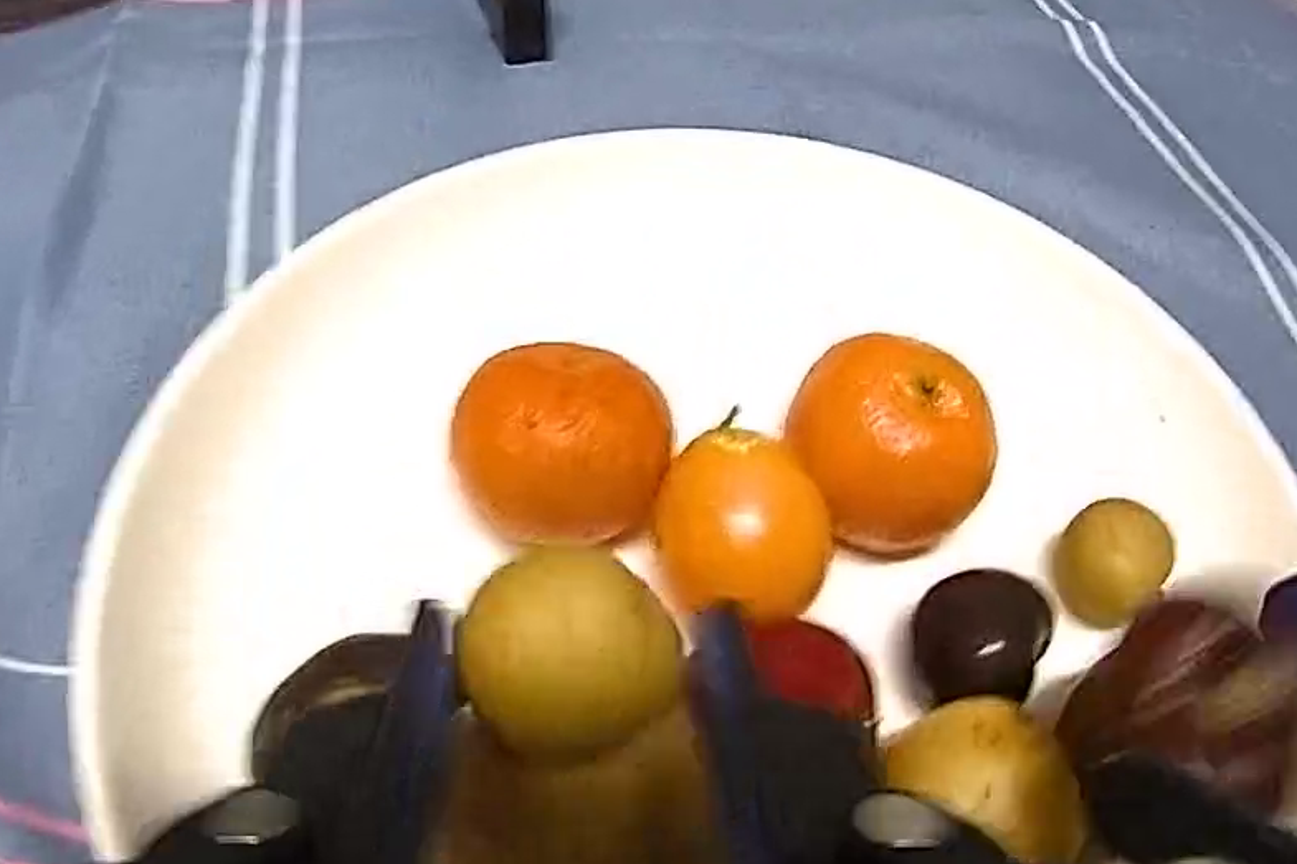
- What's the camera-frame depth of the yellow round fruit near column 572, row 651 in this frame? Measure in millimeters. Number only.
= 106
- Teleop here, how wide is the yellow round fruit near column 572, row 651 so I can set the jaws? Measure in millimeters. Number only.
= 24
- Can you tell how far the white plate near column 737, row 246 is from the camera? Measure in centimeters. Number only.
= 25.2
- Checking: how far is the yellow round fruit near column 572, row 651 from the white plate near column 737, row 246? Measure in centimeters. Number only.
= 16.3
